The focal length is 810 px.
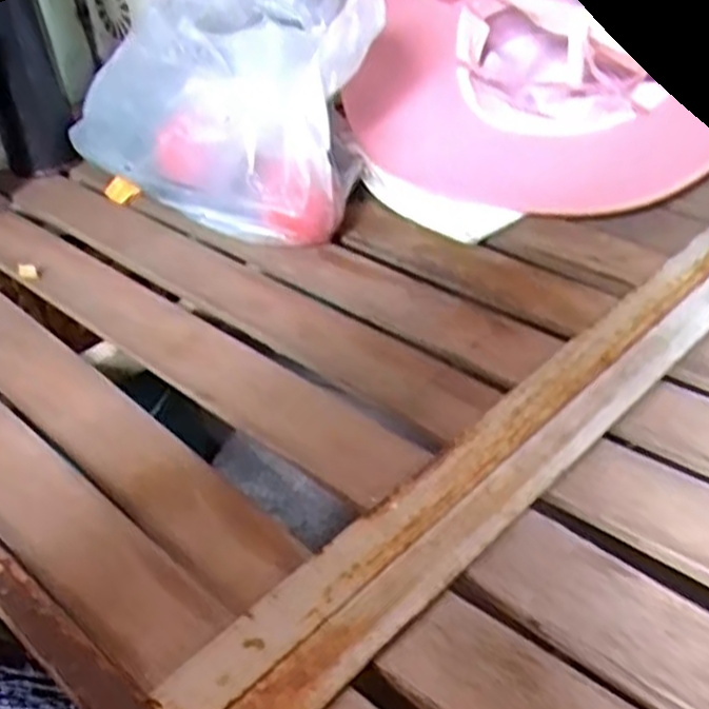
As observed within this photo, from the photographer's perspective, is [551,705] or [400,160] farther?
[400,160]

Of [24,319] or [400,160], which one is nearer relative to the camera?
[24,319]

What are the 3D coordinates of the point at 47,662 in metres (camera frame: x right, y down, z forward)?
(-0.155, 0.156, 0.400)

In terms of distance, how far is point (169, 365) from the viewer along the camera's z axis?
22.34 inches

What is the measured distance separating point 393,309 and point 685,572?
305mm

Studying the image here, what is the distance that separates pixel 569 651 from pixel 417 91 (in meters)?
0.649

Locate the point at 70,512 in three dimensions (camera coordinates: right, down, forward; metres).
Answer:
(-0.168, 0.093, 0.470)

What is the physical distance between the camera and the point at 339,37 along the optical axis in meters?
0.695

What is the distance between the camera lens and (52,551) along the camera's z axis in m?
0.449

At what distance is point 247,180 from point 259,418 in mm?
257

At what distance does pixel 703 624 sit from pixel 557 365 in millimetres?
217

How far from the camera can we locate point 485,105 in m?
0.849

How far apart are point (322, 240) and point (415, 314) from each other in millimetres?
132

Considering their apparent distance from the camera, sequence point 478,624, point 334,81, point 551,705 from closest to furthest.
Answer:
point 551,705
point 478,624
point 334,81

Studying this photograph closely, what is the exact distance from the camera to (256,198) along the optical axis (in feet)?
2.355

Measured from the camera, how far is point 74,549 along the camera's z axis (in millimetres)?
448

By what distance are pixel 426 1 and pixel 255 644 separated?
72.6 centimetres

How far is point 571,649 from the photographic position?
0.382 meters

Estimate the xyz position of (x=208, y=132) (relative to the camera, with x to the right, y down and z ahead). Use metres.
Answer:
(-0.131, -0.199, 0.732)

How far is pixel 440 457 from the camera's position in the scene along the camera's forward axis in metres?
0.496

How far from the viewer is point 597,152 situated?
2.727ft

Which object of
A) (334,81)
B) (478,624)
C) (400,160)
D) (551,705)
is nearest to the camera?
(551,705)

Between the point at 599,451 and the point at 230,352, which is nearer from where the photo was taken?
the point at 599,451
